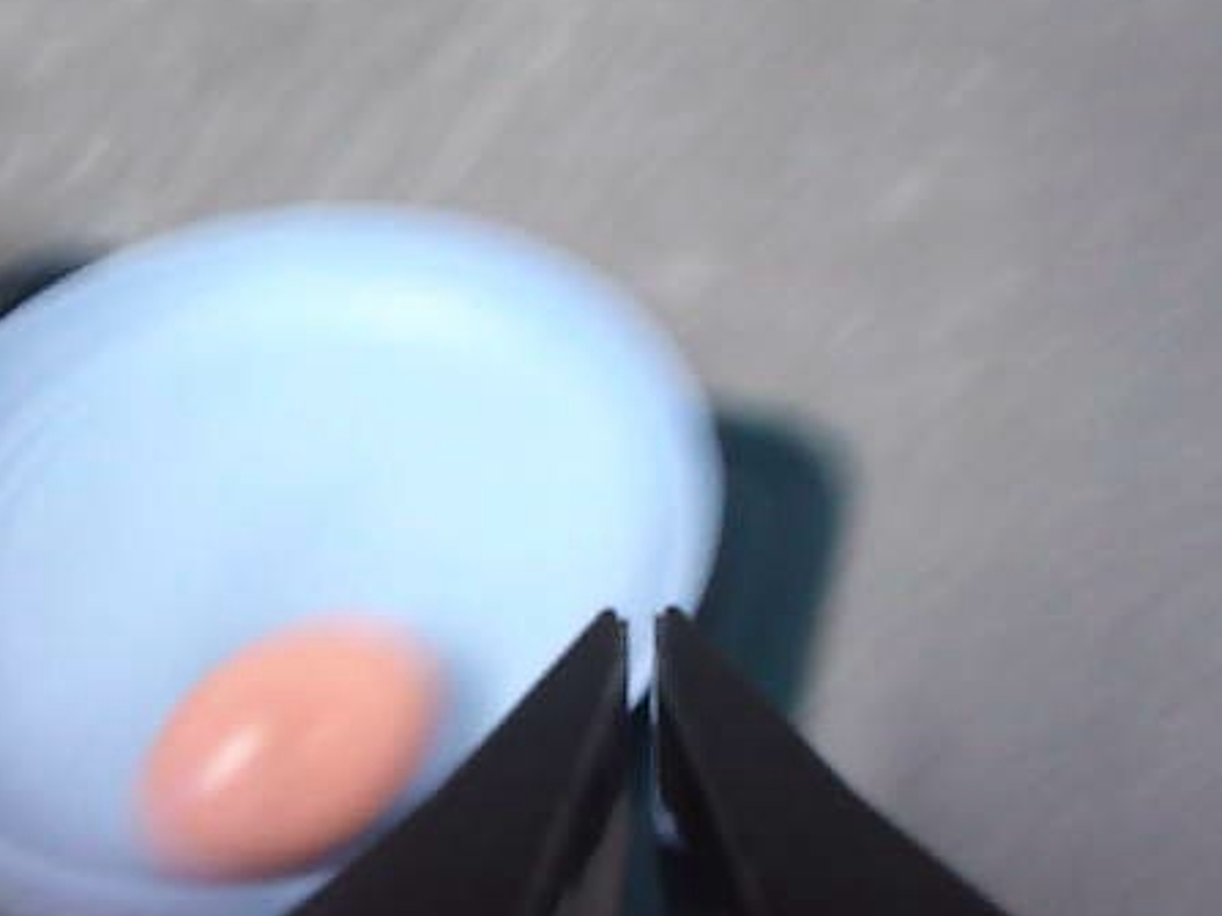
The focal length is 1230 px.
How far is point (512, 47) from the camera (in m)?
0.527
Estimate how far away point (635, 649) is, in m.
0.220
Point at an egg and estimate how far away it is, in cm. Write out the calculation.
Location: (299, 736)
Opposite edges: (230, 657), (344, 840)
Span in pixels = sqrt((344 - 230)^2 + (840 - 657)^2) = 216 px
True span: about 4.3 cm
Depth = focal length * true span / span in pixels = 1230 * 4.3 / 216 = 24.5 cm
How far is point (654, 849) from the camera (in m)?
0.269
